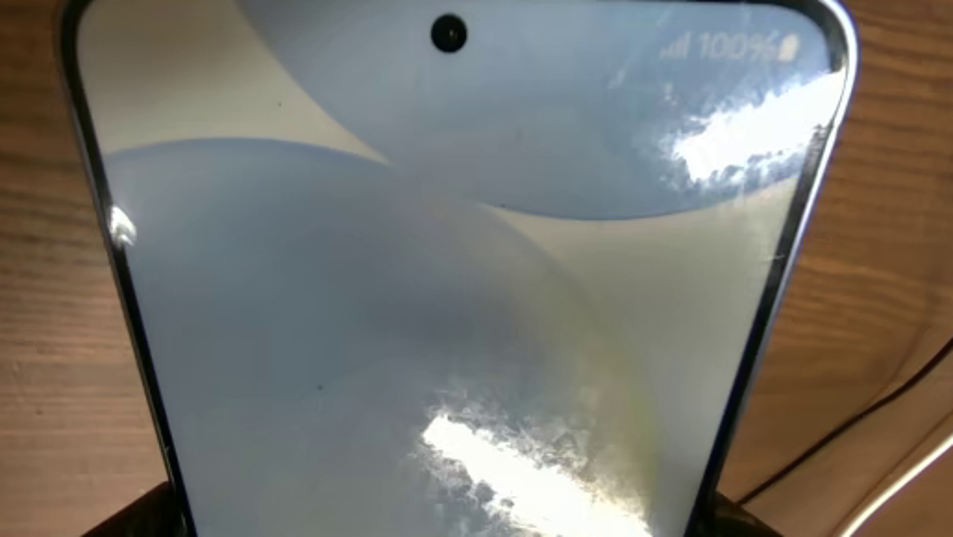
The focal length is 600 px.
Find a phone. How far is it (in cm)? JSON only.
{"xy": [454, 176], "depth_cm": 6.2}
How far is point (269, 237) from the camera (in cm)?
6.6
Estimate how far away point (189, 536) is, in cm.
8.7
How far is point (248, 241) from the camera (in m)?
0.066
